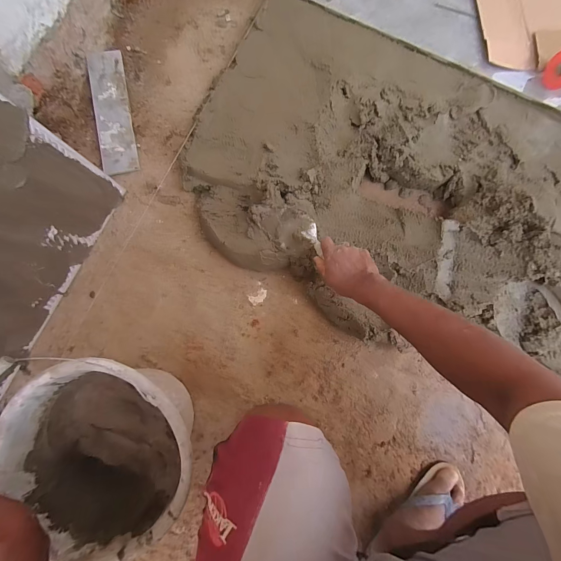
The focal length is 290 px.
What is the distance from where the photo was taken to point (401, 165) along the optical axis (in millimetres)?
646

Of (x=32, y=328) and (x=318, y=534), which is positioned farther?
(x=32, y=328)

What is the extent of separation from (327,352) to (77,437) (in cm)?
48.3

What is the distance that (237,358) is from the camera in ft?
2.107

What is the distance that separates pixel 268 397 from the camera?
0.631 metres

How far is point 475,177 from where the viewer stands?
2.168 ft

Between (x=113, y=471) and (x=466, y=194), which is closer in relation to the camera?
(x=113, y=471)

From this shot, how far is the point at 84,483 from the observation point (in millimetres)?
494

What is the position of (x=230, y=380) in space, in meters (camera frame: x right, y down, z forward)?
(-0.108, 0.217, 0.635)

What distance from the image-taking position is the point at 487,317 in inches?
23.06

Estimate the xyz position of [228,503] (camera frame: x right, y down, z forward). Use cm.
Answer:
(-4.3, 18.6, 24.3)

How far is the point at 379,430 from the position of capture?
0.631 m

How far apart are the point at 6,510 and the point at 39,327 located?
35.2cm

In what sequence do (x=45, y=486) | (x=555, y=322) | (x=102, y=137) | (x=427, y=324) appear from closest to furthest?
(x=427, y=324) → (x=45, y=486) → (x=555, y=322) → (x=102, y=137)

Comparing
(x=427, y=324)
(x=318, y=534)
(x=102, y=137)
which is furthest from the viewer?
(x=102, y=137)

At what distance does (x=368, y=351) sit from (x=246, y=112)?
0.601 m

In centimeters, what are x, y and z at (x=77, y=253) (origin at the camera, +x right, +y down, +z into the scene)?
(-43.5, -5.8, 62.8)

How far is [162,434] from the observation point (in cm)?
49.7

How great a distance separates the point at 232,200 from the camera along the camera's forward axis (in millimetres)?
644

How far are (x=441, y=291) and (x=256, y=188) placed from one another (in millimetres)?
444

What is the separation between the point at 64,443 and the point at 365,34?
1042 millimetres

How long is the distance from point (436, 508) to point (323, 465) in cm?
50.4

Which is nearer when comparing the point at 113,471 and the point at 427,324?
the point at 427,324
